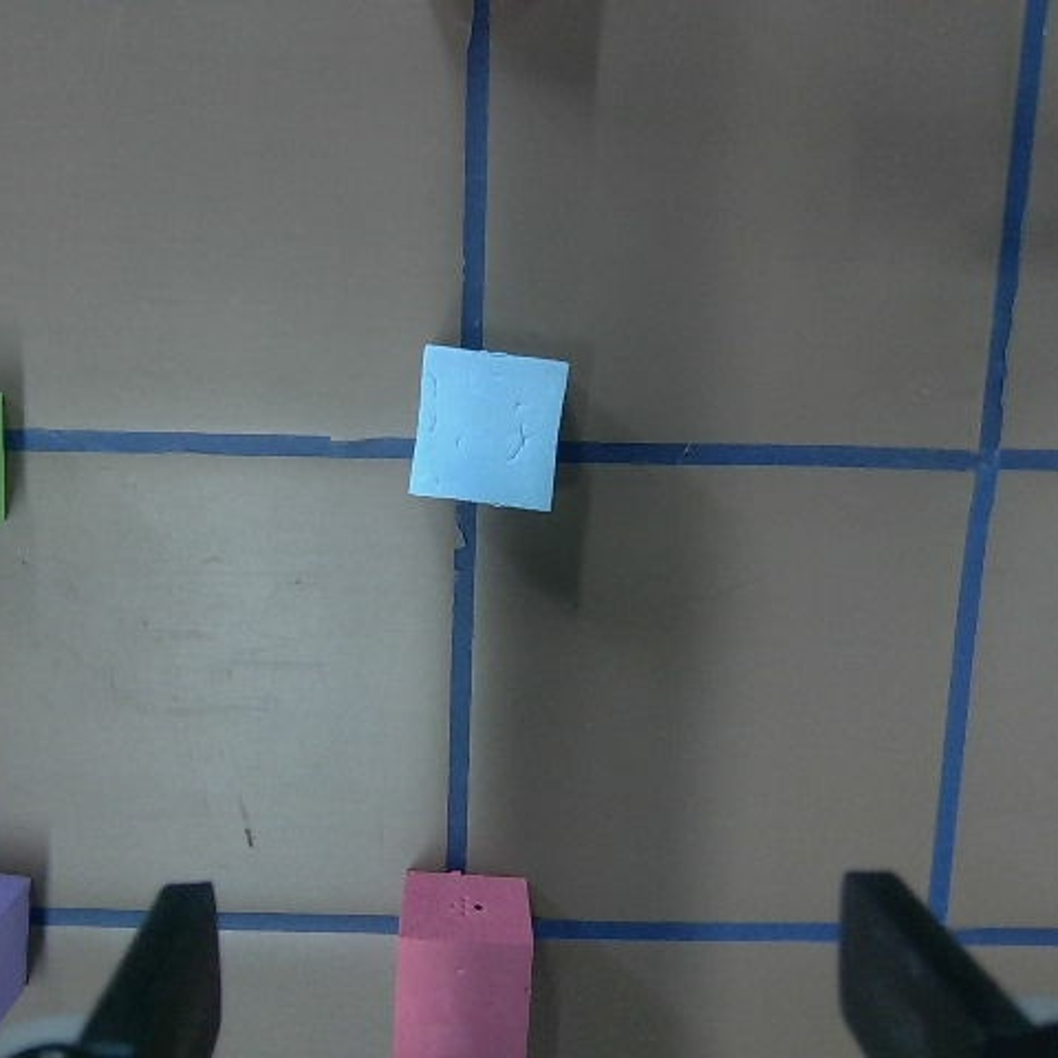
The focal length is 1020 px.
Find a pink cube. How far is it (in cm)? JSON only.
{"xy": [468, 931], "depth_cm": 45.5}
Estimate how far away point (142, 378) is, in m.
0.468
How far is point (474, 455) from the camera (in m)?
0.413
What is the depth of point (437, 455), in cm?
41.3
